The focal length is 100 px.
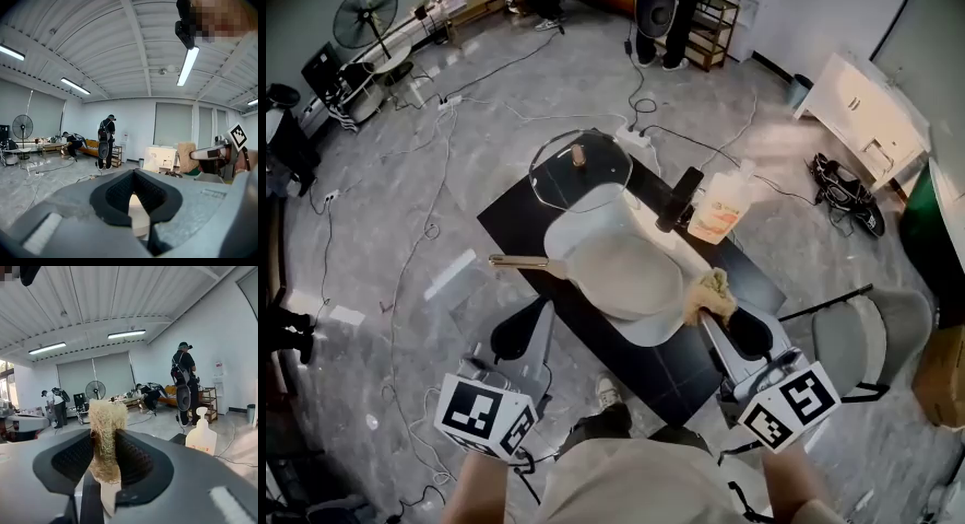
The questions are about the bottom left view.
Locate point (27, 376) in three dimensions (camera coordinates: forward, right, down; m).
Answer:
(2.994, -4.472, -0.691)

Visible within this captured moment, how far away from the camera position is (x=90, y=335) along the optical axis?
2637mm

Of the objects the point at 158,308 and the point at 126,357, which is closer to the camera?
the point at 158,308

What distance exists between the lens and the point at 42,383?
329.1 cm

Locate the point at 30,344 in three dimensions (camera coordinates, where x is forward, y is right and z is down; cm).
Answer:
(159.5, -254.2, -128.9)

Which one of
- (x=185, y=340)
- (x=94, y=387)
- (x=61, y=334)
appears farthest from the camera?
(x=94, y=387)

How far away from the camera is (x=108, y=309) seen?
1.701 meters

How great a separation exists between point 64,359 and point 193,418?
471.8 cm

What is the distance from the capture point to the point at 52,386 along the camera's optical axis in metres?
3.447

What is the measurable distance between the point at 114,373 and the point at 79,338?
2083 mm

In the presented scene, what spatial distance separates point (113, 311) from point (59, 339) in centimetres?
177.8

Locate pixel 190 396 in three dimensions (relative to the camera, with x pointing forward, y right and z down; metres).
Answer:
(1.776, 1.130, 0.059)

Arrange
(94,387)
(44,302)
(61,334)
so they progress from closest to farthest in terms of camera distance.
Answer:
(44,302) → (61,334) → (94,387)

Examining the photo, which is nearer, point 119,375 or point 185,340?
point 185,340

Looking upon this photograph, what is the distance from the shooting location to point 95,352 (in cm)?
382.3

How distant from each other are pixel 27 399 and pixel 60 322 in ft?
13.001

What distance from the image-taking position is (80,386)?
3856 millimetres

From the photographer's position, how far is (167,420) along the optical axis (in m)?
2.561

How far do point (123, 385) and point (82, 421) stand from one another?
230.5cm

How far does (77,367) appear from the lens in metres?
3.741

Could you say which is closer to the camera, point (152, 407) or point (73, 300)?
point (73, 300)

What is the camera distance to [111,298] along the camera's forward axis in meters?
1.407

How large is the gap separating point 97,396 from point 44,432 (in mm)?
2201
